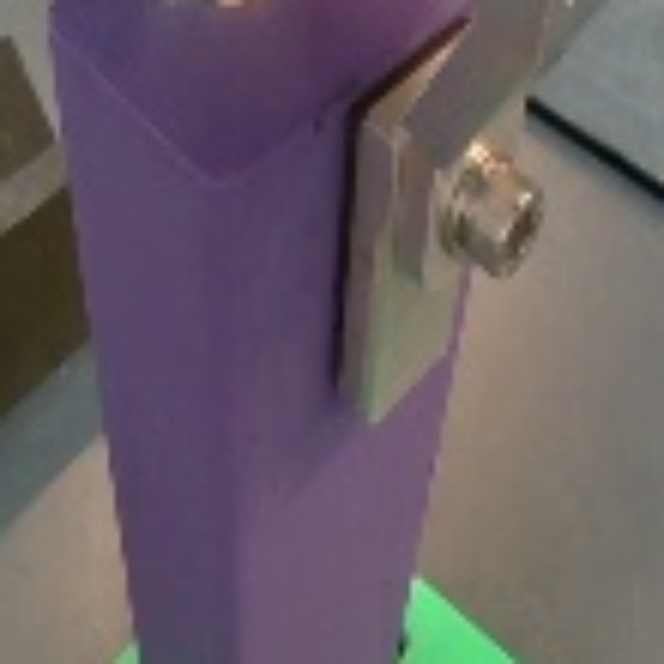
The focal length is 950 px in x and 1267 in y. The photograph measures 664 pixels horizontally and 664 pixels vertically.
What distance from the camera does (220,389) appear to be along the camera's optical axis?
0.139 metres

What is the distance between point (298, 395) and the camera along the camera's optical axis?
0.152 metres

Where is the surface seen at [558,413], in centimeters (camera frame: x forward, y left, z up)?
(36.4, -8.5, -2.4)

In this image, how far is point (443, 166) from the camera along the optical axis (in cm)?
12.6

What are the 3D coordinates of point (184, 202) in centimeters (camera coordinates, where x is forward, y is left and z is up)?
(12.3, 1.9, 1.2)

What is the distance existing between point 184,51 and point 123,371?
4.7cm

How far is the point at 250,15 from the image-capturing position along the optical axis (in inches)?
5.28

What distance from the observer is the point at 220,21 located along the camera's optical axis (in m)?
0.133

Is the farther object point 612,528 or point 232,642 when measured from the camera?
point 612,528

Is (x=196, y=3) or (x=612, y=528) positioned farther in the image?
(x=612, y=528)

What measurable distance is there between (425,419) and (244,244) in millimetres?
78

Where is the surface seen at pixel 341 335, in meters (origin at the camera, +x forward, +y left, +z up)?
(0.153, -0.001, -0.001)

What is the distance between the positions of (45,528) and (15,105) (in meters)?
0.162

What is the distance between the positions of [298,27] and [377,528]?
92 mm

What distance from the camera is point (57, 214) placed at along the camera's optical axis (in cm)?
33.4

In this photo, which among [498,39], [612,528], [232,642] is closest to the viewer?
[498,39]

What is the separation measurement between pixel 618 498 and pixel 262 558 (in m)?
0.210

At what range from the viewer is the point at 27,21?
1.619 feet

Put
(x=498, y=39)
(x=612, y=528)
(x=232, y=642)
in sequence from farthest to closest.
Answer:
(x=612, y=528), (x=232, y=642), (x=498, y=39)

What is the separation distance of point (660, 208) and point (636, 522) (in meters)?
0.135

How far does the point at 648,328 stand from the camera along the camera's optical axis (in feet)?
1.280

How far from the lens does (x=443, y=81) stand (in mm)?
125

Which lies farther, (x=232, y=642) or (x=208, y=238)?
(x=232, y=642)
